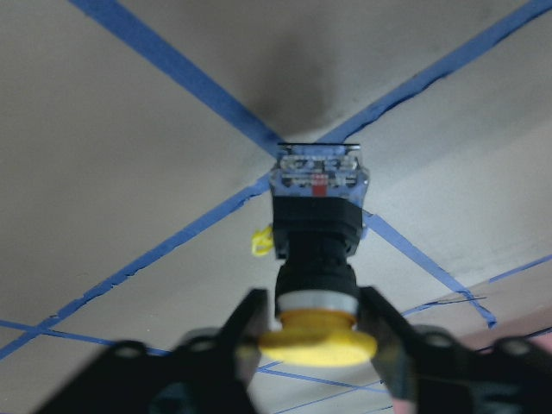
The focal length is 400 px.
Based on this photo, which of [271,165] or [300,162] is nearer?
[300,162]

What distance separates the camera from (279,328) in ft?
1.02

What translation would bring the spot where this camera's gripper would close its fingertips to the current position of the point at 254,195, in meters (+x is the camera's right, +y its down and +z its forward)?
(-0.026, -0.044, 0.046)

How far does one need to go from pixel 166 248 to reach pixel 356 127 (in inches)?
5.05

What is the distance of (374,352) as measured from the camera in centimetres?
12.9

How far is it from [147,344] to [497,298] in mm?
368

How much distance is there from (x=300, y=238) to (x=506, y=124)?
12.1 cm

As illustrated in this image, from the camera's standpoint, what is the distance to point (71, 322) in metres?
0.29

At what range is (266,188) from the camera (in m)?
0.20

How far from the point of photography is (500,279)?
1.131ft

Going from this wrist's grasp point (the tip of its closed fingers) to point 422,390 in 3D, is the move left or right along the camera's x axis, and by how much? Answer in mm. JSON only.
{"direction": "right", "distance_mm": 21}

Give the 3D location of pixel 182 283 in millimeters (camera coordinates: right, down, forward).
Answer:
(-67, 52, 268)

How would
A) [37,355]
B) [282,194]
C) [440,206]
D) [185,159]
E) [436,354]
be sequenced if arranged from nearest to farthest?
[436,354]
[282,194]
[185,159]
[440,206]
[37,355]

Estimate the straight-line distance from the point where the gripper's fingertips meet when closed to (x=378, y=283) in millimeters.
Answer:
168

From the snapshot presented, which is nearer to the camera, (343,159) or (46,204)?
(343,159)

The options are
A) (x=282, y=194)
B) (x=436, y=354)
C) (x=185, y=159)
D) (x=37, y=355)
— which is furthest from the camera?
(x=37, y=355)

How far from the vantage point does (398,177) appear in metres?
0.21

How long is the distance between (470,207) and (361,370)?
353 mm

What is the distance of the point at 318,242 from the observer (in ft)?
0.46

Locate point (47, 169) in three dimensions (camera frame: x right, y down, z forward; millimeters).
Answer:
(-100, -15, 171)

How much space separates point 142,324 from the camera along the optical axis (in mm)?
312

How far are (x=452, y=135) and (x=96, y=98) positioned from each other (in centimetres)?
15.5

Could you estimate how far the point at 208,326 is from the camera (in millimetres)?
332

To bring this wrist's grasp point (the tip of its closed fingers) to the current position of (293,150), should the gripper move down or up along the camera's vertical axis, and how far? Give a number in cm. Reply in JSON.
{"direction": "up", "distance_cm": 6.1}

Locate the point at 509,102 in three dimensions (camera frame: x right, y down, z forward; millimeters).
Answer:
(100, -46, 179)

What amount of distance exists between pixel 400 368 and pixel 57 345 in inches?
12.06

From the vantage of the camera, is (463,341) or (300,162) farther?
(300,162)
